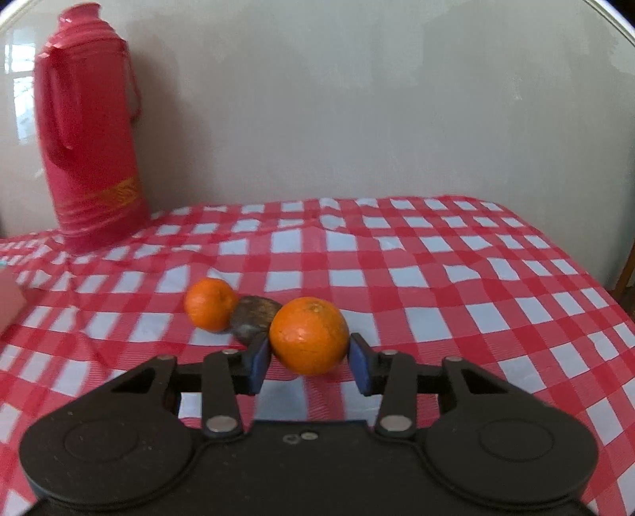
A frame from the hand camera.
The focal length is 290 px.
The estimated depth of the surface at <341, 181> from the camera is 446 mm.
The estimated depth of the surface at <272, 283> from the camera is 260 mm.
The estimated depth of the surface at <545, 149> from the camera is 397 mm.
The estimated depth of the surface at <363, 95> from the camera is 375 mm.
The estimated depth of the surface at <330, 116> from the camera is 393 mm.
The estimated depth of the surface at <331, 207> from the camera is 404 mm.
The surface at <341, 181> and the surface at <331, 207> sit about 68 mm from each other.
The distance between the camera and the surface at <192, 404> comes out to 150 mm.
